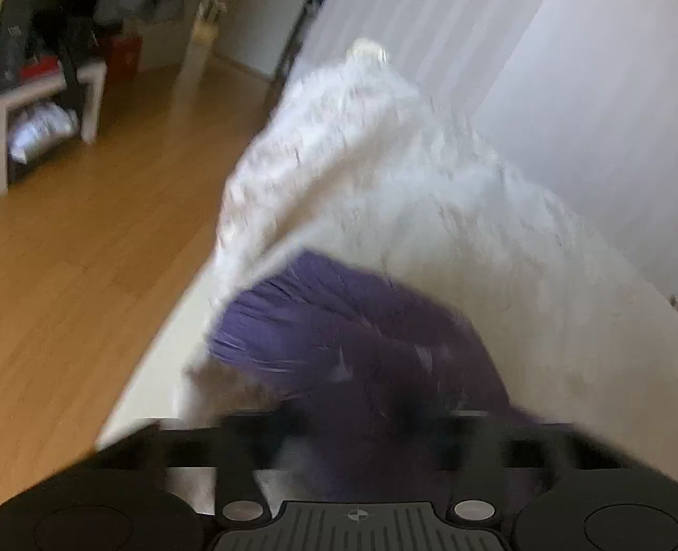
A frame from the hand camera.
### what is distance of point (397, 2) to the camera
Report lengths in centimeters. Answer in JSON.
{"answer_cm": 110.4}

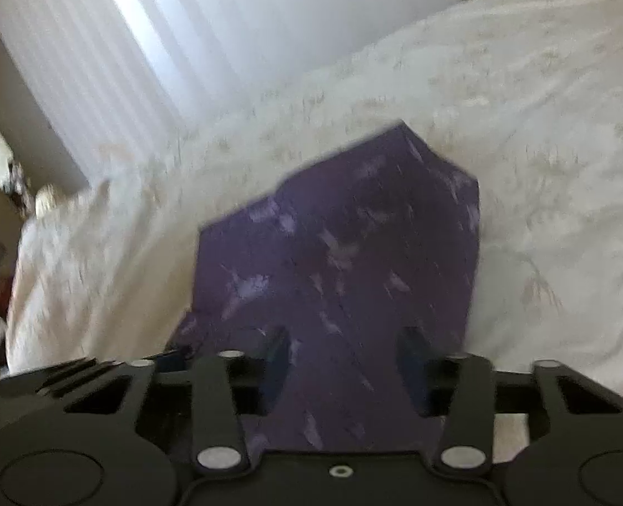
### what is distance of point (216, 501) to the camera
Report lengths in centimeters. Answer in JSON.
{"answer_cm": 4.9}

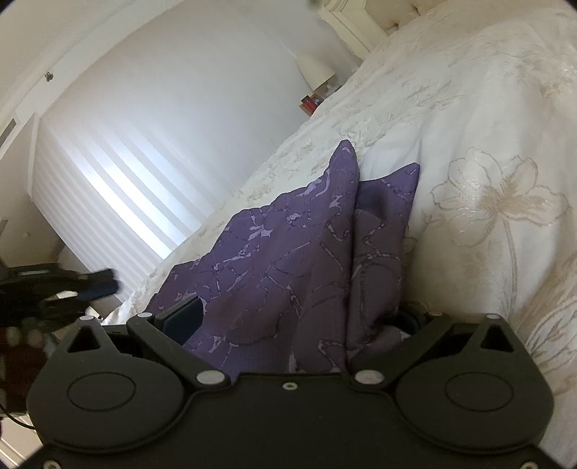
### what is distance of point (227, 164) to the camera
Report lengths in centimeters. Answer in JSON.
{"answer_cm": 155.6}

